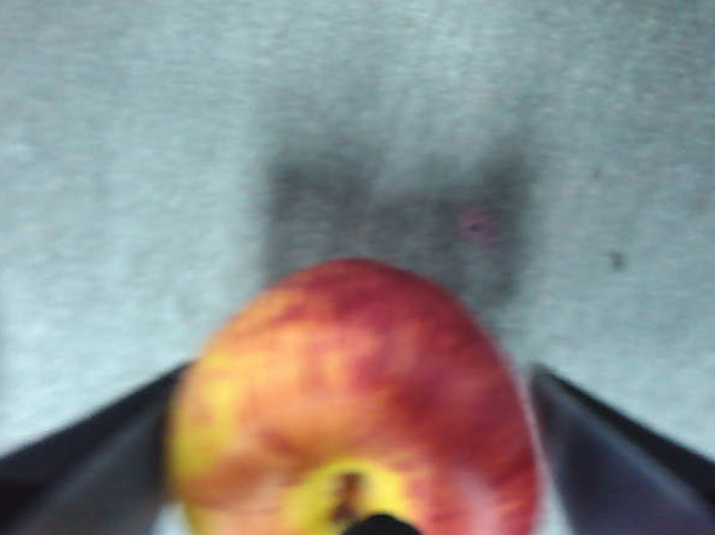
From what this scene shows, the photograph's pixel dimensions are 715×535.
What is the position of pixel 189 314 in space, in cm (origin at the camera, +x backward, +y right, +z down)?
(-15.9, -4.8, 1.4)

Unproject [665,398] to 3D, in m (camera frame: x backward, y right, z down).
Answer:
(-0.146, 0.083, 0.035)

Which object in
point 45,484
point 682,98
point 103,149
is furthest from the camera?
point 103,149

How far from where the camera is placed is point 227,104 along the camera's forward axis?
0.149m

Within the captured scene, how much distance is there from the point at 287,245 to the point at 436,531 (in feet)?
0.283

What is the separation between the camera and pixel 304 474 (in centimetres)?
8.9

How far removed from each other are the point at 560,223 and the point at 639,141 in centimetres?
2.8

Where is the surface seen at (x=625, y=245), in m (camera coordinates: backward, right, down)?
(-0.141, 0.070, -0.006)

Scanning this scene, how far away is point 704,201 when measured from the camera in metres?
0.137

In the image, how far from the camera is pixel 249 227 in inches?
6.02

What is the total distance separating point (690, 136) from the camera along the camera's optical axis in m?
0.136

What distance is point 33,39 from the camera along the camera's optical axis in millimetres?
152

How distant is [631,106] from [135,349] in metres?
0.151

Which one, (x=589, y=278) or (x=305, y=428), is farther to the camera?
(x=589, y=278)

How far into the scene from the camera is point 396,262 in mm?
149

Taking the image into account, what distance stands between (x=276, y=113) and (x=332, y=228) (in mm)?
34

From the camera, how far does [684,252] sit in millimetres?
140

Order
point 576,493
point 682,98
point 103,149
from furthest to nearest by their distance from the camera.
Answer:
point 103,149 > point 682,98 > point 576,493

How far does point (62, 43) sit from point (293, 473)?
5.23 inches

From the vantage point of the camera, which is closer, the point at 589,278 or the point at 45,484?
the point at 45,484

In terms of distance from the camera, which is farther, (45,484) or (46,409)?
(46,409)

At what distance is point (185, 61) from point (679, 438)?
168 millimetres

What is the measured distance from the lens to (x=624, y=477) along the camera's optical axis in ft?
0.308
